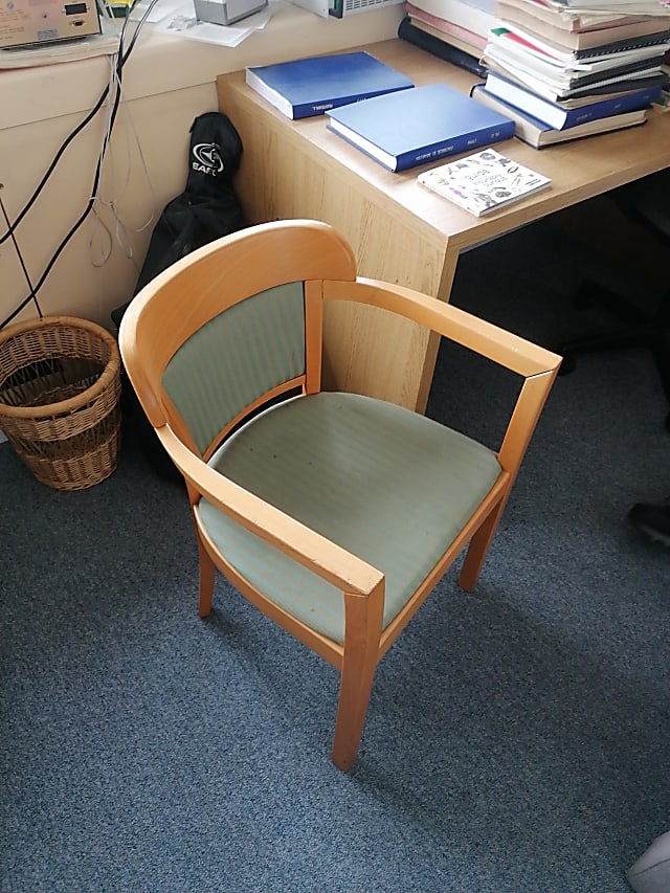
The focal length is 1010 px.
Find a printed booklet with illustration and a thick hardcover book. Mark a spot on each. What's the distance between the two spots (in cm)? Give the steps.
Printed booklet with illustration: pixel (483, 181), depth ≈ 167.7 cm
Thick hardcover book: pixel (418, 126), depth ≈ 174.9 cm
Offset across the image ≈ 15.3 cm
Depth offset = 174.9 - 167.7 = 7.2 cm
Straight-line distance = √(offset across the image² + depth offset²) = √(15.3² + 7.2²) = 16.9 cm
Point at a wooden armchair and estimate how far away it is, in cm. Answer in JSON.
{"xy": [316, 450], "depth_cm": 166.3}
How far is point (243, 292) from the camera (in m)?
1.542
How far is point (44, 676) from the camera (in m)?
1.789
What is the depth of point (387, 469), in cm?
163.5
